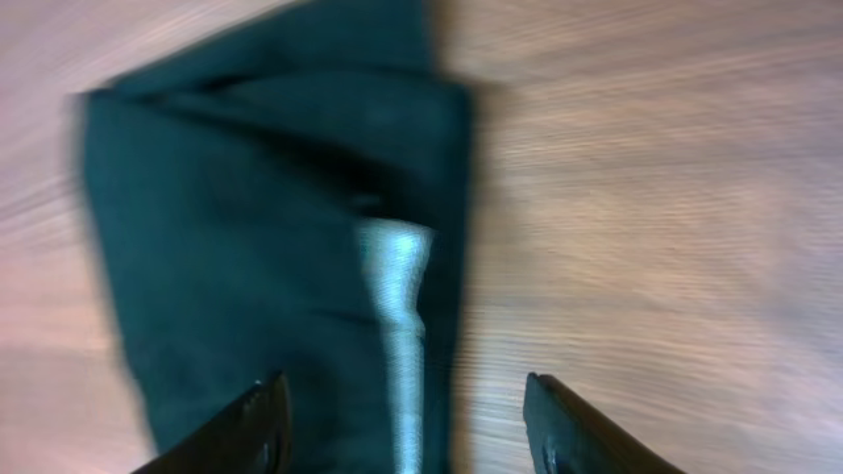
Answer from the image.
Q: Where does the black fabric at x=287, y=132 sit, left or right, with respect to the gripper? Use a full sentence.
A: The black fabric at x=287, y=132 is positioned to the gripper's left.
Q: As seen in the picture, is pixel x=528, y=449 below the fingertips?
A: Yes.
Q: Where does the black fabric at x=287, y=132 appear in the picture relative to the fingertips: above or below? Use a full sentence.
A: In the picture, the black fabric at x=287, y=132 is above the fingertips.
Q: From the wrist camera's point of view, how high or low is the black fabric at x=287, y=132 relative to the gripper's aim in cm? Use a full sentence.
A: Aligning the fingers with the black fabric at x=287, y=132, as seen in the wrist camera, takes a vertical move of 2.6 cm up.
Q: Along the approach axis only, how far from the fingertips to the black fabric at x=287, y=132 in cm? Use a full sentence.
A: Along where the gripper points, the separation between its tips and the black fabric at x=287, y=132 is 16.2 cm.
